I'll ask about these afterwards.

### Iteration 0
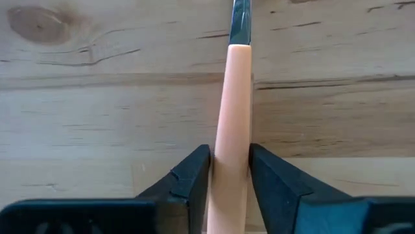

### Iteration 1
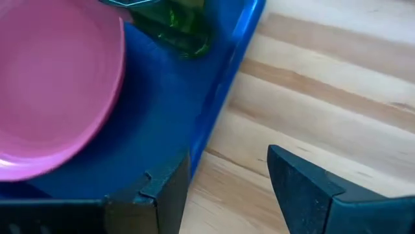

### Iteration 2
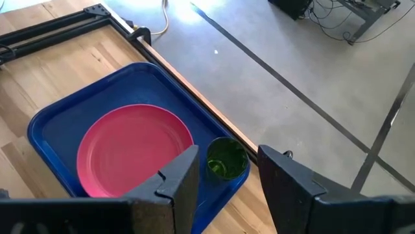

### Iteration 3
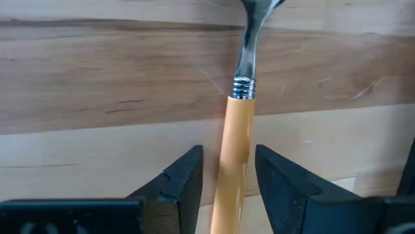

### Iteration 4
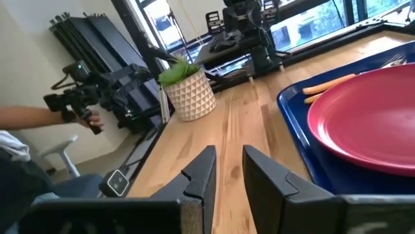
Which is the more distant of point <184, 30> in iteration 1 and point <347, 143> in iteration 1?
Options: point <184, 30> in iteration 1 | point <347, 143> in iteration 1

point <347, 143> in iteration 1

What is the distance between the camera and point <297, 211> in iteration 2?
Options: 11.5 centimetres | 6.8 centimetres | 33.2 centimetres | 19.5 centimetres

6.8 centimetres

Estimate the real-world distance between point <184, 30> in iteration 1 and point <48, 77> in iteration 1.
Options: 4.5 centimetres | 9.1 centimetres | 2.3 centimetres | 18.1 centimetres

18.1 centimetres

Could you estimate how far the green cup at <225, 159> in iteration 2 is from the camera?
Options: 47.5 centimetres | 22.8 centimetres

47.5 centimetres

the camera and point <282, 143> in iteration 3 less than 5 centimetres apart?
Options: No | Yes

No

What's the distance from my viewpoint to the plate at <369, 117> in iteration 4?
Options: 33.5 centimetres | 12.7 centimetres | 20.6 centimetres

33.5 centimetres

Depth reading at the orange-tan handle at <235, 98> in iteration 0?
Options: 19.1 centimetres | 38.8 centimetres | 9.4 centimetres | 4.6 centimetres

9.4 centimetres

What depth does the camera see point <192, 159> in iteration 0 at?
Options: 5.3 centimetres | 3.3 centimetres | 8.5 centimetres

8.5 centimetres

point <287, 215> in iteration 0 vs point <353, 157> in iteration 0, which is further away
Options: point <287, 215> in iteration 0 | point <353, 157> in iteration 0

point <353, 157> in iteration 0

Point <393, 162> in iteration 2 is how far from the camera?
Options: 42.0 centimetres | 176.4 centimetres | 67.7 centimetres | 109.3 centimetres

176.4 centimetres

